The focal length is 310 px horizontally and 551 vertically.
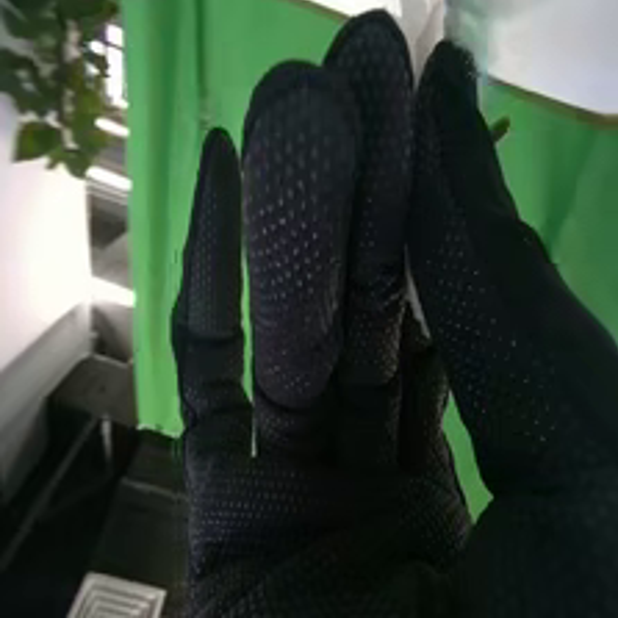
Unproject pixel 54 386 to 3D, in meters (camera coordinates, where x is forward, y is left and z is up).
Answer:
(2.821, 2.291, -0.393)

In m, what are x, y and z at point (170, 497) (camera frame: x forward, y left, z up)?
(2.235, 0.986, -0.755)

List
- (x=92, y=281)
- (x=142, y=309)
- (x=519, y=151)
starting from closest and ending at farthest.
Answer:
(x=519, y=151) < (x=142, y=309) < (x=92, y=281)

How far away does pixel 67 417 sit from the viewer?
8.885 ft

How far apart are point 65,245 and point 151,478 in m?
1.49

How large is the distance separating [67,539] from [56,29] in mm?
1864

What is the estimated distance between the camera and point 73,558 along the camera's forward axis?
1972 mm

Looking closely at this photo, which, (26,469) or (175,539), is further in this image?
(26,469)

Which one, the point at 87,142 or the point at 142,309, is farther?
the point at 87,142

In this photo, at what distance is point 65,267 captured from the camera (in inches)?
110.27

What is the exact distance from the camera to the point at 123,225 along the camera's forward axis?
10.691ft

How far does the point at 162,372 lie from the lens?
1.36 metres

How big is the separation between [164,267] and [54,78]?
163.1 cm

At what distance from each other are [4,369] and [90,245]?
0.99 meters

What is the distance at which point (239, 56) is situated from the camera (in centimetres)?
107.5

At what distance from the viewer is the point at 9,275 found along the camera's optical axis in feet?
7.49

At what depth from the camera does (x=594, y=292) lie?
1.13 metres
